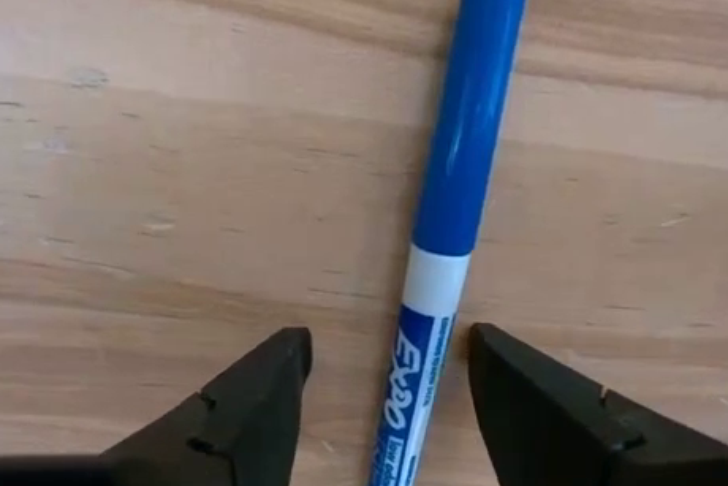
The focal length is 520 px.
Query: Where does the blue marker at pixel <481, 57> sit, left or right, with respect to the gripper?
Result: right
